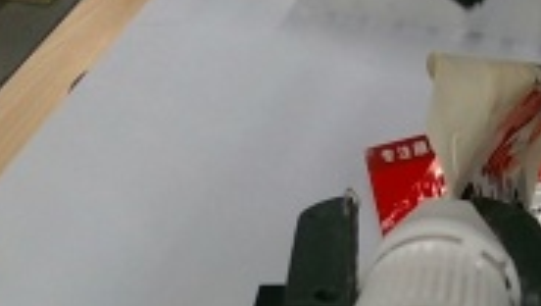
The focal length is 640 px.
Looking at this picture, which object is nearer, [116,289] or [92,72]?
[116,289]

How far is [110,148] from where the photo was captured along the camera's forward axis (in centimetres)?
42.8

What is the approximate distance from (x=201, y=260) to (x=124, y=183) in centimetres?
8.2

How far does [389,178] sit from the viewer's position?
33.9cm

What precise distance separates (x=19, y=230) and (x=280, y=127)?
0.560 ft

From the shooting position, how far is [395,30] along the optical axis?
1.408 feet

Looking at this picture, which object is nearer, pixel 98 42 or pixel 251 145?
pixel 251 145

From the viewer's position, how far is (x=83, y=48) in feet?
1.77

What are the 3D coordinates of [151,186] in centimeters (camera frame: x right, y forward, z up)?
(-7.1, 39.8, -2.1)

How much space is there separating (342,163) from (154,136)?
0.421 ft

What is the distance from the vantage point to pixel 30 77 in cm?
53.2

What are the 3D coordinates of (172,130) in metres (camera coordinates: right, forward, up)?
(-0.062, 0.424, 0.013)

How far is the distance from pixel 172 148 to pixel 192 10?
5.29 inches

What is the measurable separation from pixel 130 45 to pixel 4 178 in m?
0.13

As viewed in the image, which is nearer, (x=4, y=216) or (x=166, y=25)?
(x=4, y=216)

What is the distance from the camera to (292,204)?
36.1cm

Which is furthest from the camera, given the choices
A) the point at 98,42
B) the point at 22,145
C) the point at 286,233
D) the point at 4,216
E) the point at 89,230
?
the point at 98,42

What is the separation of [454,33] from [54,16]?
144.6 centimetres

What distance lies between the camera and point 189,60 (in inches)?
18.28

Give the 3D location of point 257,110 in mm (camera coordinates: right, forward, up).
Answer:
(-7, 415, 26)

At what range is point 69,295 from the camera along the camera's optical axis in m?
0.36

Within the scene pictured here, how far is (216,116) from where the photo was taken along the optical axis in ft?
1.39

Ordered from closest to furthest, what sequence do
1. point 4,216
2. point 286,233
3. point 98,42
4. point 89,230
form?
point 286,233 → point 89,230 → point 4,216 → point 98,42
